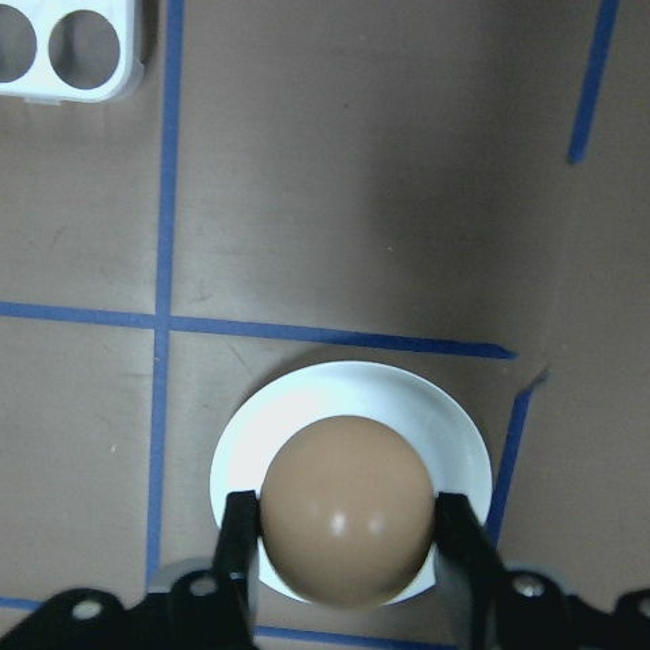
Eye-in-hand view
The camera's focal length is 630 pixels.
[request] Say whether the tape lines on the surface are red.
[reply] No, the tape lines are blue.
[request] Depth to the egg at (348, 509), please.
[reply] ~5.3 inches
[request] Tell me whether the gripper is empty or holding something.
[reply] The gripper is holding something between its fingers.
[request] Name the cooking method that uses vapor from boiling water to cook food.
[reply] That method is called steaming.
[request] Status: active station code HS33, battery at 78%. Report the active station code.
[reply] The active station code is HS33.
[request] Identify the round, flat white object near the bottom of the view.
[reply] It is a white plate.
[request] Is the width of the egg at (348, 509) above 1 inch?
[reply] yes
